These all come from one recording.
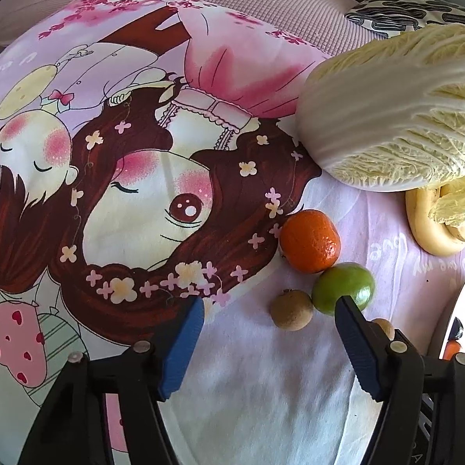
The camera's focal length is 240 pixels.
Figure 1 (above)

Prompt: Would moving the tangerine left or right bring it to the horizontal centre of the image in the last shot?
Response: left

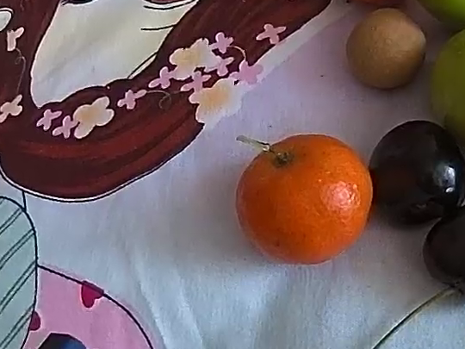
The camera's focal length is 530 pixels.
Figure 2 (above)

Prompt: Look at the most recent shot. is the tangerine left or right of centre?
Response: right

